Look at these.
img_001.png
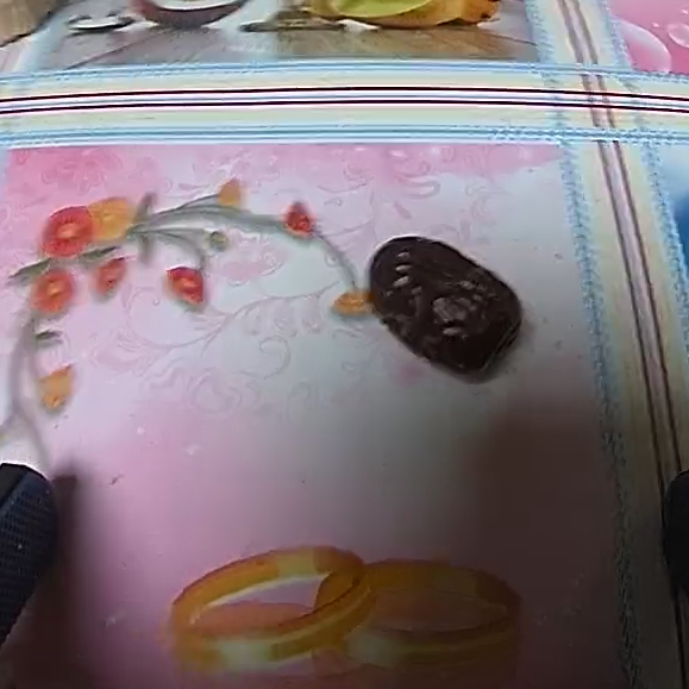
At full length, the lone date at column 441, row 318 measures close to 29 mm.
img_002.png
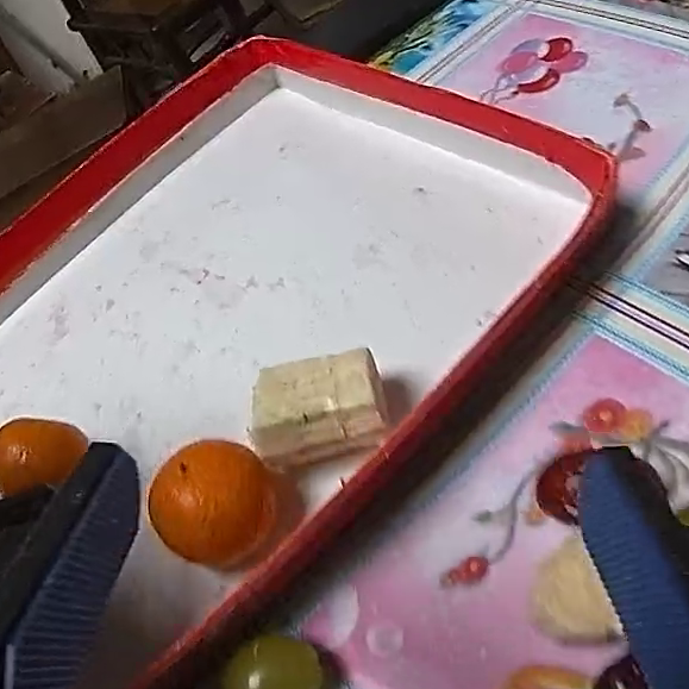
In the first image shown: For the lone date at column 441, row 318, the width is 18 mm.
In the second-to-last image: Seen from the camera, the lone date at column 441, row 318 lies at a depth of 116 mm.
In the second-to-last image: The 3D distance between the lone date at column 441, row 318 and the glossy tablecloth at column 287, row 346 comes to 30 mm.
